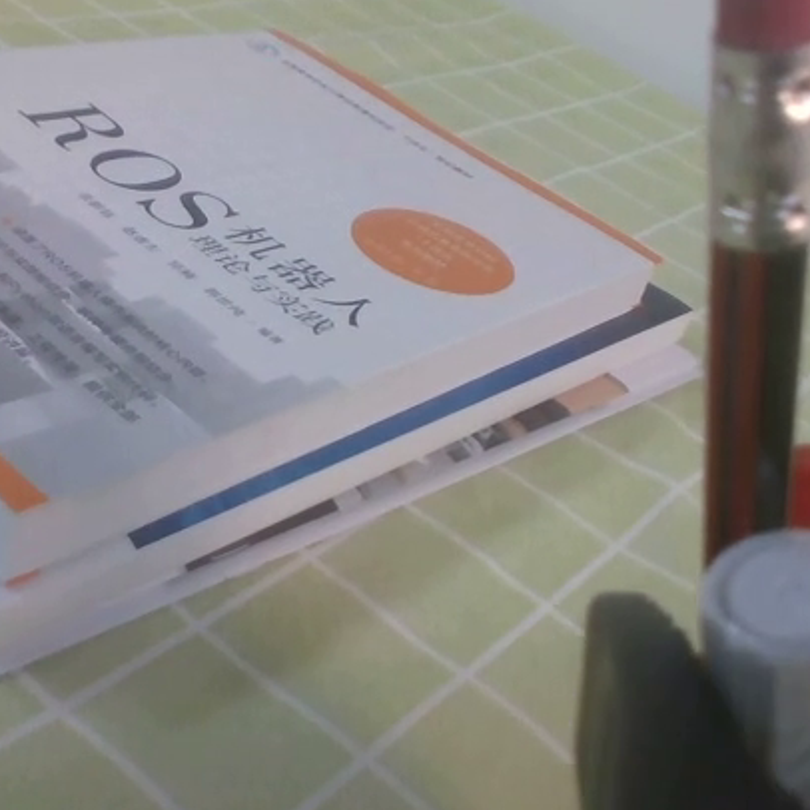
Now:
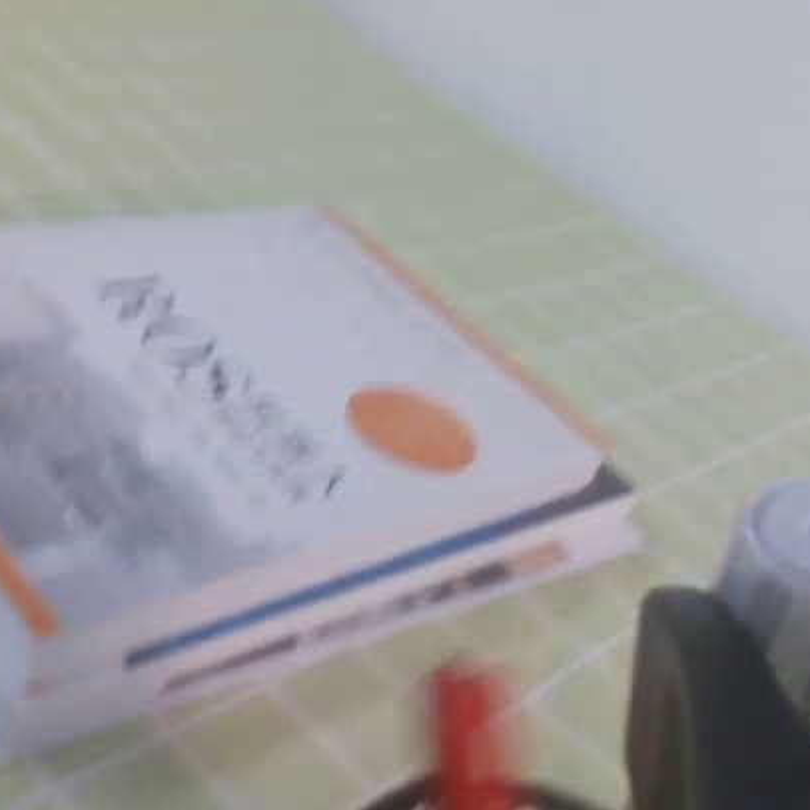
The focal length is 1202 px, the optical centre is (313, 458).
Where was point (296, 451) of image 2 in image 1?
[303, 281]
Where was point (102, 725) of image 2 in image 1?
[113, 626]
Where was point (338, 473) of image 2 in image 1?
[360, 301]
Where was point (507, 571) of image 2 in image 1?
[561, 410]
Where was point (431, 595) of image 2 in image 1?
[482, 442]
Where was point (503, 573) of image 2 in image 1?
[557, 412]
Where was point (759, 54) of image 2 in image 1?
out of view
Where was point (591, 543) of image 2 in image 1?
[646, 373]
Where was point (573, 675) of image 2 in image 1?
[663, 515]
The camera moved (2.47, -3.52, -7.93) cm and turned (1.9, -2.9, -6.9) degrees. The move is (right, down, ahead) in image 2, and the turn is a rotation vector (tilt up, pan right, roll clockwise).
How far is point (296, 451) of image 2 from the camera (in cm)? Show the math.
Match in image 1: (303, 281)
Lens distortion: small
Without the rotation = (303, 281) rotated by (-1.9, 2.9, 6.9) degrees = (383, 325)
Parallax in y = 325 - 451 = -126 px
Pixels from centre = 325 - 458 = -133 px
Depth = (focal length * move down - pixels from centre * move ahead) / parallax = (1202 * (-3.52) - (-133) * (-7.93)) / (-126) = (-4231.04 - 1054.69) / (-126) = -5285.73 / (-126) = 42.0 cm
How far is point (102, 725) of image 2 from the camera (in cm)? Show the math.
Match in image 1: (113, 626)
Lens distortion: small
Without the rotation = (113, 626) rotated by (-1.9, 2.9, 6.9) degrees = (153, 644)
Parallax in y = 644 - 725 = -81 px
Pixels from centre = 644 - 458 = 186 px
Depth = (focal length * move down - pixels from centre * move ahead) / parallax = (1202 * (-3.52) - 186 * (-7.93)) / (-81) = (-4231.04 - (-1474.98)) / (-81) = -2756.06 / (-81) = 34.0 cm
